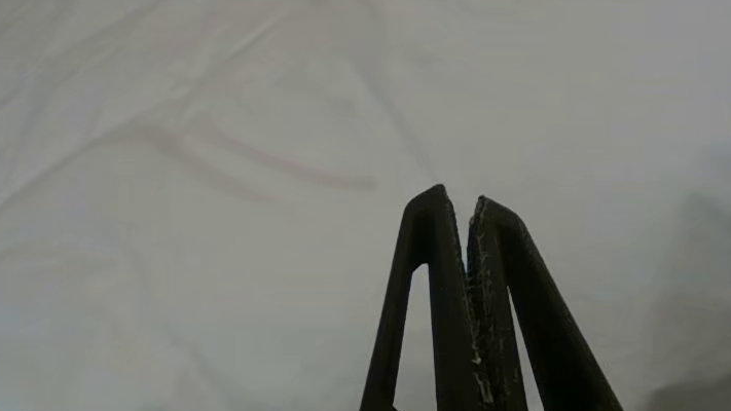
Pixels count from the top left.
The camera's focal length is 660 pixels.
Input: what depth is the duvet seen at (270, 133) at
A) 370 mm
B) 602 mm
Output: B
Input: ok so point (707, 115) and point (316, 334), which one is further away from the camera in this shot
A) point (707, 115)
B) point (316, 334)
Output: B
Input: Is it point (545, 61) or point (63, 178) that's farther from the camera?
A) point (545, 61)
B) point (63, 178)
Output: B
